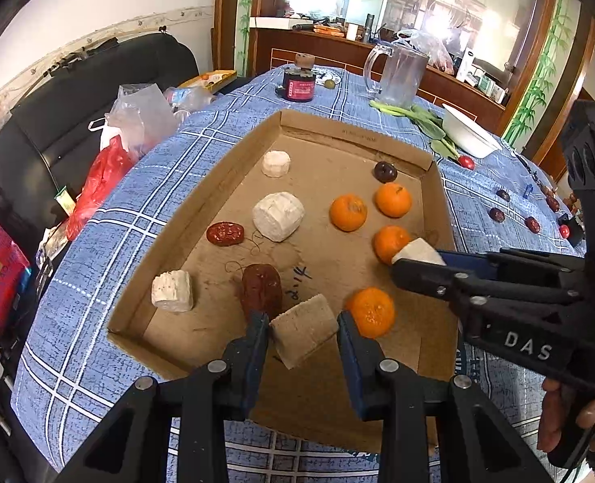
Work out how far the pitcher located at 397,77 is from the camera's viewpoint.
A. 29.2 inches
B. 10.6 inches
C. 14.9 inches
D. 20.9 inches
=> C
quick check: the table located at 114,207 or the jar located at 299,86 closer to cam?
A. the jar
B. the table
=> B
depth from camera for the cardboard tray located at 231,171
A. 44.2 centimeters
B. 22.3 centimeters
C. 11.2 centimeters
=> B
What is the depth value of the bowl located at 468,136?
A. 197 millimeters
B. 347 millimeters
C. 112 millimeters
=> B
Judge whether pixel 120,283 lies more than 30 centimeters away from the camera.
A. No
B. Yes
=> A
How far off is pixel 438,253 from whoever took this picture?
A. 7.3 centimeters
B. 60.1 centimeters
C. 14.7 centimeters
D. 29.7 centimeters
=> C
